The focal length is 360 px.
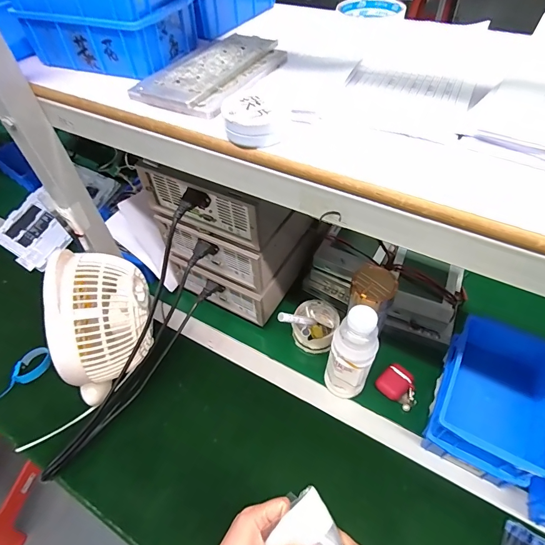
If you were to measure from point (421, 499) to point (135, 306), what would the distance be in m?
0.517

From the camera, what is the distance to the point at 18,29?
473 mm

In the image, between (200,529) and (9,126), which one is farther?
(200,529)

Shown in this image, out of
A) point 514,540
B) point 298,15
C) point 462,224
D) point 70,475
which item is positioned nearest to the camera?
point 462,224

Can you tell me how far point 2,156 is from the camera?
1.067 m

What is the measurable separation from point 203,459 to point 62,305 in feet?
1.056

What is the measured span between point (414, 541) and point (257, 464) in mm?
244

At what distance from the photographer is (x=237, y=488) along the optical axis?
564 mm

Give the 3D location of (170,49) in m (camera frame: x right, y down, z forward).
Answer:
(-0.130, -0.286, 0.466)

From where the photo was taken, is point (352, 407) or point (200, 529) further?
point (352, 407)

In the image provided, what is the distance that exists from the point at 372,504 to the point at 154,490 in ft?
1.076

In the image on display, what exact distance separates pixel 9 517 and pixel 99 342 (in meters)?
0.998

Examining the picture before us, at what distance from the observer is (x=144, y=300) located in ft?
1.959

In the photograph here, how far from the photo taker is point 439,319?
649mm

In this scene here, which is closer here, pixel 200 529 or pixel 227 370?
pixel 200 529

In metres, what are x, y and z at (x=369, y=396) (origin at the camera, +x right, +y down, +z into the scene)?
(0.173, 0.221, 0.648)

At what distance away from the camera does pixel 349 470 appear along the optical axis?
0.564m

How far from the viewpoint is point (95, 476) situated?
22.22 inches

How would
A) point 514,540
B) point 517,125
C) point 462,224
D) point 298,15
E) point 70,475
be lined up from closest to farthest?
point 462,224, point 517,125, point 514,540, point 70,475, point 298,15

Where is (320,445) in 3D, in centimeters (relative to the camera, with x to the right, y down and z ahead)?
(7.8, 28.0, 58.8)

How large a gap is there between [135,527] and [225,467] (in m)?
0.145

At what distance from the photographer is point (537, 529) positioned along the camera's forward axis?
20.18 inches

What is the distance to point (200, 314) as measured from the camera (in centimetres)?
76.9
